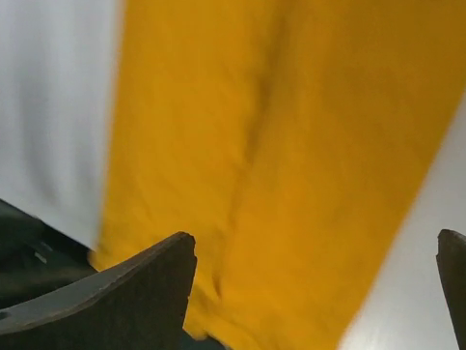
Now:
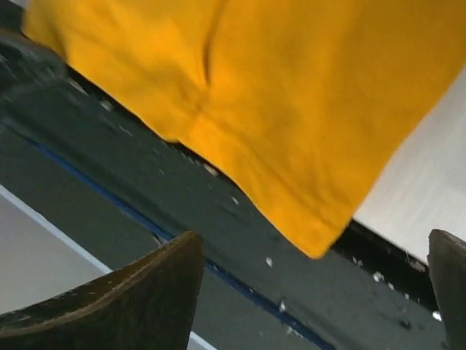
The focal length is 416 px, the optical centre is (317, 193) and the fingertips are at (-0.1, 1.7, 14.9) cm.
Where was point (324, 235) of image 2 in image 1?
out of view
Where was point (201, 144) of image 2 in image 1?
[218, 336]
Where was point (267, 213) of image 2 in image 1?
out of view
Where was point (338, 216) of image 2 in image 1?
out of view
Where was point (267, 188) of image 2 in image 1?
out of view
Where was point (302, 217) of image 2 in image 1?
out of view
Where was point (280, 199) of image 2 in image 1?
out of view
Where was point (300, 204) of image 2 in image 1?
out of view
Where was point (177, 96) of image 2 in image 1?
[199, 307]
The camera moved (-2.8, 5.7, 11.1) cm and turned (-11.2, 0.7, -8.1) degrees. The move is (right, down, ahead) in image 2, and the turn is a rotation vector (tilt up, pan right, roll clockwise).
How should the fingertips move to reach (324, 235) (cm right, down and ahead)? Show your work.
Match in image 1: out of view, so can't triangulate
Estimated depth ≈ 19.1 cm
Right of the camera = (x − centre x) × depth ÷ focal length = (324 − 317) × 19.1 ÷ 416 = 0.3 cm
Down from the camera = (y − centre y) × depth ÷ focal length = (235 − 193) × 19.1 ÷ 416 = 1.9 cm
Offset = (right, down, depth) − fingertips = (0.3, 1.9, 19.1) − (-0.1, 1.7, 14.9) = (0.4, 0.2, 4.2) cm
Would closing now pinch that exact spot? no
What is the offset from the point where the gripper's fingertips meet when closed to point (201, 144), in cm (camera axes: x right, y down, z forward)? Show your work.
Match in image 1: (218, 336)
Lens distortion: small
Without the rotation = (218, 336) rotated by (11.2, -0.7, 8.1) degrees = (204, 235)
Parallax in y = 235 − 144 = 91 px
Pixels from centre = 235 − 193 = 42 px
Depth = (focal length × move down − pixels from centre × move ahead) ÷ parallax = (416 × 5.7 − 42 × 11.1) ÷ 91 = (2371.2 − 466.2) ÷ 91 = 1905 ÷ 91 = 20.9 cm
Right of the camera = (x − centre x) × depth ÷ focal length = (201 − 317) × 20.9 ÷ 416 = -5.8 cm
Down from the camera = (y − centre y) × depth ÷ focal length = (144 − 193) × 20.9 ÷ 416 = -2.5 cm
Offset = (right, down, depth) − fingertips = (-5.8, -2.5, 20.9) − (-0.1, 1.7, 14.9) = (-5.7, -4.2, 6.0) cm
Would closing now pinch that exact spot? no
